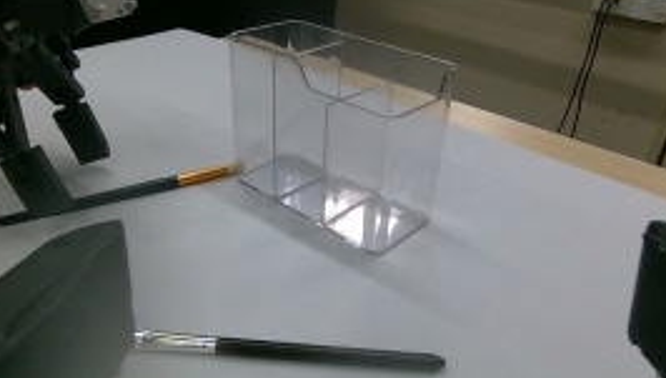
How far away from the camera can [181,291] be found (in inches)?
10.90

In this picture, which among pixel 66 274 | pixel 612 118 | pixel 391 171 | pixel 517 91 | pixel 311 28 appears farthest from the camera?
pixel 517 91

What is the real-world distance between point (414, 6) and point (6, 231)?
154.0cm

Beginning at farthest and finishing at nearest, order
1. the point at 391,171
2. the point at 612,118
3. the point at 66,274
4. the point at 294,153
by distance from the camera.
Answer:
1. the point at 612,118
2. the point at 294,153
3. the point at 391,171
4. the point at 66,274

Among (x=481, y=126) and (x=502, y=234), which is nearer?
(x=502, y=234)

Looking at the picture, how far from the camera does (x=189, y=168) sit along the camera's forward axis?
388 mm

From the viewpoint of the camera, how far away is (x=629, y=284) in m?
0.298

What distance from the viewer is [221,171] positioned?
0.378 m

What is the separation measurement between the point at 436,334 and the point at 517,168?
0.641 feet

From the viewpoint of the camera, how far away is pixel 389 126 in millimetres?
268

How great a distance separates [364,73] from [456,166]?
11.5cm

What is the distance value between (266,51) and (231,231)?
4.19 inches

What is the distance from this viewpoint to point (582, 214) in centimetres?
35.9

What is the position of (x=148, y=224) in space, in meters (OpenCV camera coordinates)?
(-0.111, 0.021, 0.327)

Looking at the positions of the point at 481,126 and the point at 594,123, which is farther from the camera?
the point at 594,123

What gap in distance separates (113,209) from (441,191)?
21.6cm

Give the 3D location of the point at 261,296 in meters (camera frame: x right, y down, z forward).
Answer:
(-0.036, 0.055, 0.276)

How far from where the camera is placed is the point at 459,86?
1674mm

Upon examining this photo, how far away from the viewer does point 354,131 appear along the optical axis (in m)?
0.282

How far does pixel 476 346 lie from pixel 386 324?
0.142 feet

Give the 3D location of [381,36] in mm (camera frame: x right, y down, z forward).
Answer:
(158, -494, 1782)

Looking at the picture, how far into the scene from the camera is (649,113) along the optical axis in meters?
1.382
